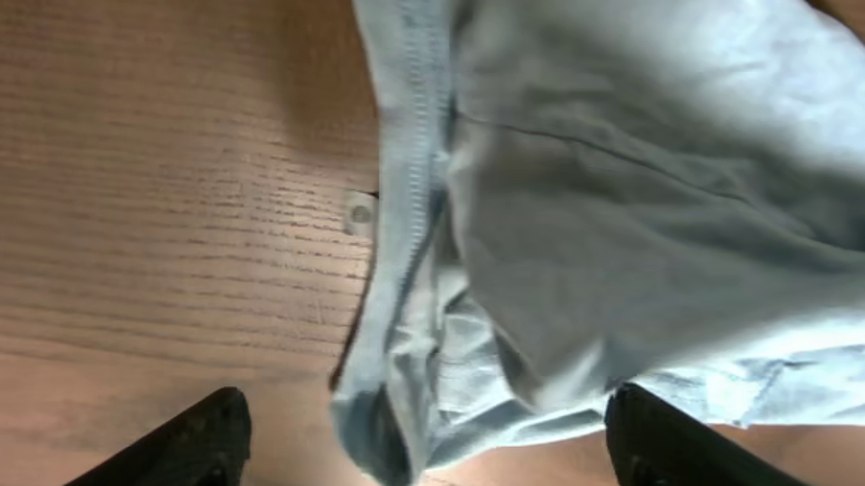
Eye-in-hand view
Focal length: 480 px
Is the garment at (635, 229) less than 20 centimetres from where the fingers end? yep
